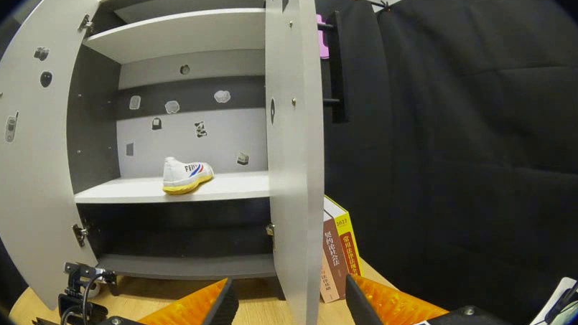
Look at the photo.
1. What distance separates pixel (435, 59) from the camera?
It's roughly 77.6 cm from the lens.
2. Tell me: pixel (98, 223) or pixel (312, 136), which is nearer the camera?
Pixel (312, 136), I think.
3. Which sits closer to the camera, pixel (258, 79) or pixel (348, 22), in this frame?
Pixel (258, 79), it seems.
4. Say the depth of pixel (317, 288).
It's roughly 20.5 cm from the lens.
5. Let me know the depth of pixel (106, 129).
52.0 cm.
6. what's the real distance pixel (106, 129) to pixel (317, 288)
It comes to 70.6 cm.
